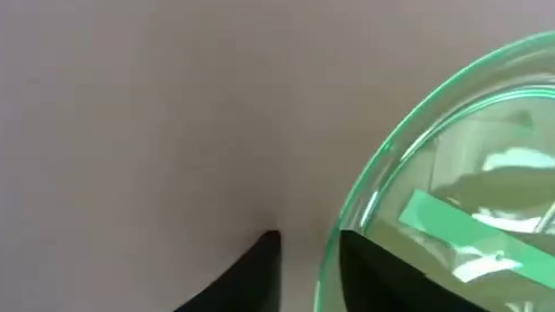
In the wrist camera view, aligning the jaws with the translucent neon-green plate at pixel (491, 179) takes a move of 6.4 centimetres right and 1.4 centimetres up.
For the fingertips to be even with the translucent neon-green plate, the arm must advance 2.0 centimetres.
